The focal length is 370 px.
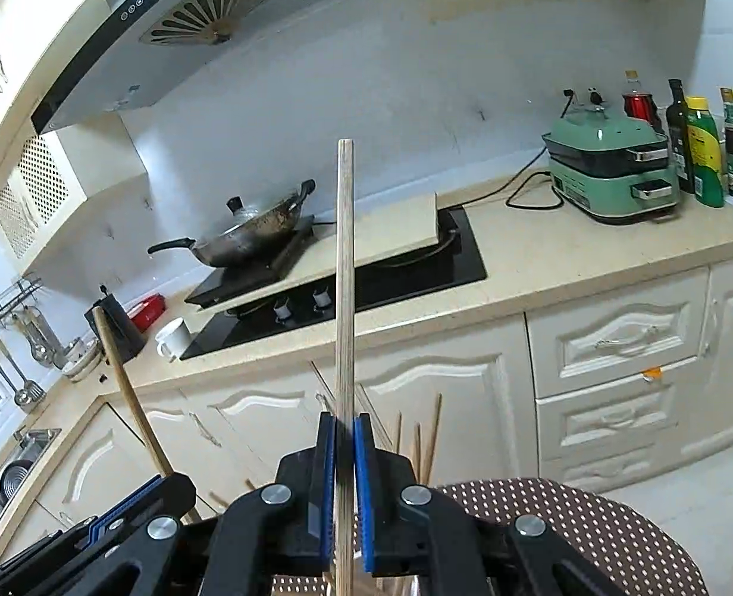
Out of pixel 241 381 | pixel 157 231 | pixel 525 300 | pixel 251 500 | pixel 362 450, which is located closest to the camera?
pixel 251 500

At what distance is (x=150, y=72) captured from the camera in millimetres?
743

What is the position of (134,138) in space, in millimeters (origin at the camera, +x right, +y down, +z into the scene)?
(-822, -607, 1050)

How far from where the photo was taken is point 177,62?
2.612 ft

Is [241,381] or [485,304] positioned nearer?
[485,304]

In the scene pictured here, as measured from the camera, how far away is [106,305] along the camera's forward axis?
97.6 centimetres

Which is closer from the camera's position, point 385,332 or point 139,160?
point 385,332

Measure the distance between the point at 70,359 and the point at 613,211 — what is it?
5.963 ft

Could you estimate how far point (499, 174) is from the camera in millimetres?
980

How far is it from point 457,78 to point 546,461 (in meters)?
1.01

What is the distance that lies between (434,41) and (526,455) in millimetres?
1083

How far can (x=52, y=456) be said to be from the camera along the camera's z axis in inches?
26.51

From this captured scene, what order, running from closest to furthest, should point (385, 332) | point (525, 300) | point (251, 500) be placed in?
point (251, 500), point (525, 300), point (385, 332)

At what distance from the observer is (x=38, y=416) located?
0.99 m

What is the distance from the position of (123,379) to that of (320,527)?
0.390 feet

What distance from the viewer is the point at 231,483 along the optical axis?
1026 mm

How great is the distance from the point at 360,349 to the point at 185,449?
2.417 ft

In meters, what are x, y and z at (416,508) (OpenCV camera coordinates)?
(0.012, 0.046, 0.070)

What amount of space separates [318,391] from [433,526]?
68.5 centimetres

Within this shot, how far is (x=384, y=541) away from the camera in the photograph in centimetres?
6.4

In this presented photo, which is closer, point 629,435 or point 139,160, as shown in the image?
point 629,435

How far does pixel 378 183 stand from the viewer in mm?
1061

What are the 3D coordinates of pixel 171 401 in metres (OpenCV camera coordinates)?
(-0.513, 0.264, 0.842)
